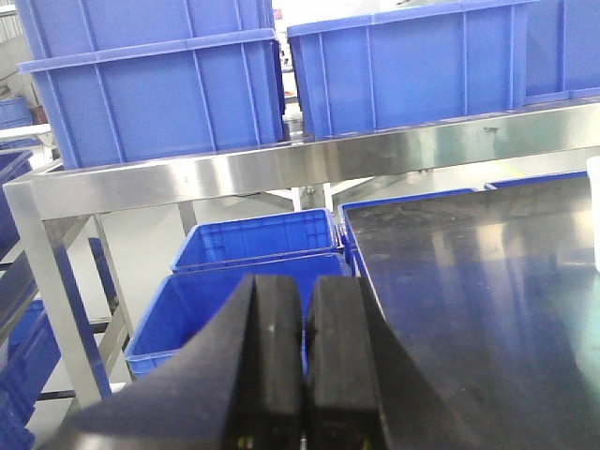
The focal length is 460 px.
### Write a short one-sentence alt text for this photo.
A gripper points toward a metal workspace with blue plastic bins on and below a raised steel shelf.

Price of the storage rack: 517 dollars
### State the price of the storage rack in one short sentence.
The storage rack costs 517 dollars.

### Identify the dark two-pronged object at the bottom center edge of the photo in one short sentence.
It appears to be the gripper that the camera is mounted on.

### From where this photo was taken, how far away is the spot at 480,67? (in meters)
0.662

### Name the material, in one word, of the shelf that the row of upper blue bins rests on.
Metal

